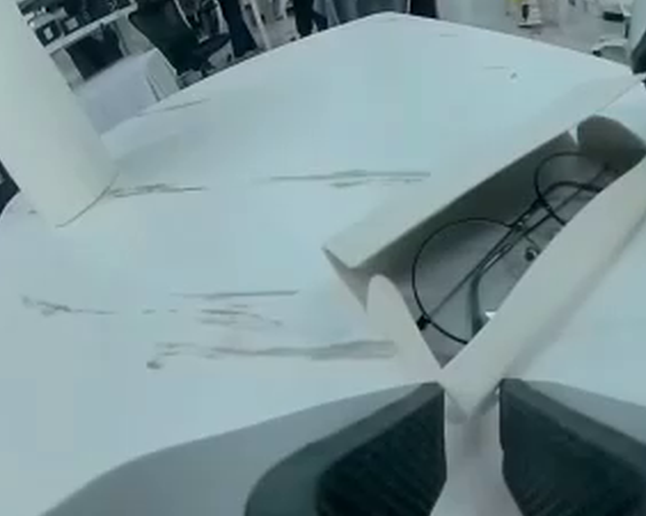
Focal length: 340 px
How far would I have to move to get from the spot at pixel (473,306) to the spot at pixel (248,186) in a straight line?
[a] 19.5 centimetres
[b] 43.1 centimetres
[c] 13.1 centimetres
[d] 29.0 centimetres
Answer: a
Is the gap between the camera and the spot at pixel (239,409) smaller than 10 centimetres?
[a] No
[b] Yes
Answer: a
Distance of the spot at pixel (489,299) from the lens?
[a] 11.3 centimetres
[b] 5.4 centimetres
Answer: a
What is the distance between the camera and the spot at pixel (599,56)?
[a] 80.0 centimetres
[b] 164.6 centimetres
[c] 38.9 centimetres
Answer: b
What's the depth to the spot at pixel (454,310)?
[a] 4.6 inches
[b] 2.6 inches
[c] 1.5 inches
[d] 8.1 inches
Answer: a
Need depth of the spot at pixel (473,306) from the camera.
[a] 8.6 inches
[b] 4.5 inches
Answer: b
